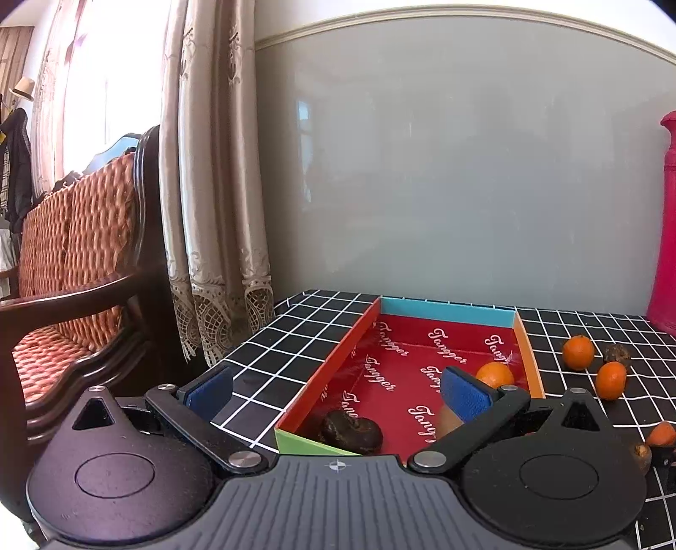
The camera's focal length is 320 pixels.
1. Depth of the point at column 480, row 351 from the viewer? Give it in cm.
It's 34.8 cm away.
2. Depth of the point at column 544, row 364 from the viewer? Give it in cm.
It's 31.4 cm away.
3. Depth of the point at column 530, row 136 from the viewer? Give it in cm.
It's 41.6 cm away.
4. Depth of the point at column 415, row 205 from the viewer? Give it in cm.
It's 53.0 cm away.
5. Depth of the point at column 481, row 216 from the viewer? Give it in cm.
It's 49.2 cm away.
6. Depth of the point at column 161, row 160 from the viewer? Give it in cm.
It's 48.7 cm away.
